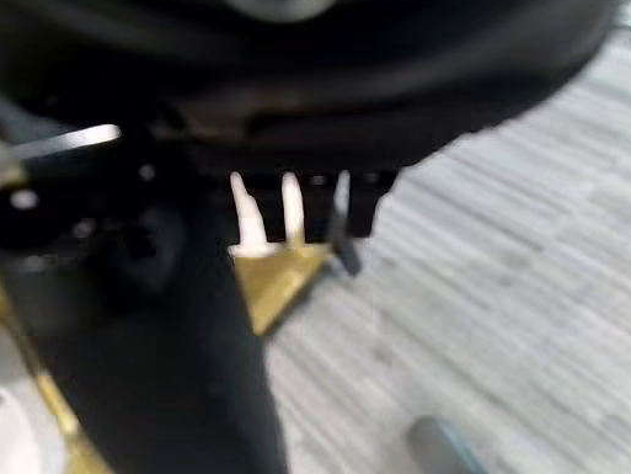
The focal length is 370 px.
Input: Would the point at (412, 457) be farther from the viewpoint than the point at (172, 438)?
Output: Yes.
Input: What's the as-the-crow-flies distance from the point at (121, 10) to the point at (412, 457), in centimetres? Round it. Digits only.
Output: 59
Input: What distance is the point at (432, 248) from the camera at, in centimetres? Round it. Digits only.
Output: 62
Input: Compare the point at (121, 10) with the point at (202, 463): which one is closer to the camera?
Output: point at (121, 10)
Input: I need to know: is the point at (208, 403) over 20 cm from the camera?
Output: No.
